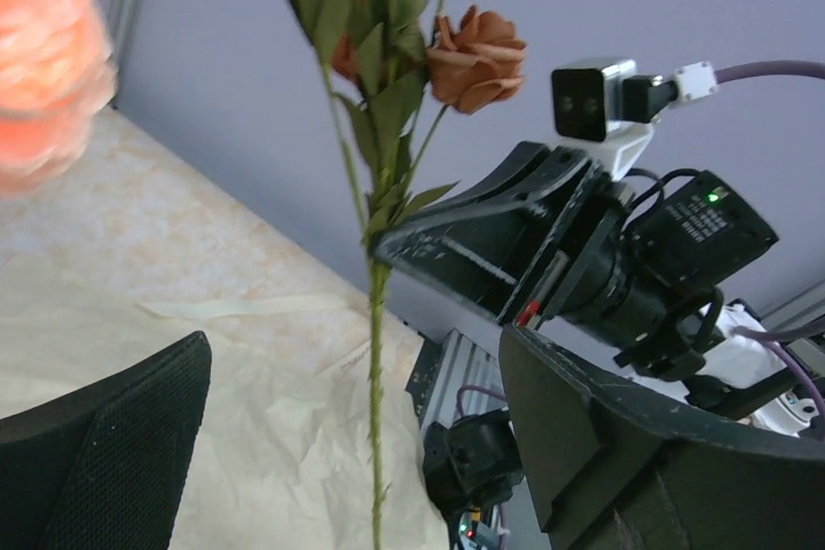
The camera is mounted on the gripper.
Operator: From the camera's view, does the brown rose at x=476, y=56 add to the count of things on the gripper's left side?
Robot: No
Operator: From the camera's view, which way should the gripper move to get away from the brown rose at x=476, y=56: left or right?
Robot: Left
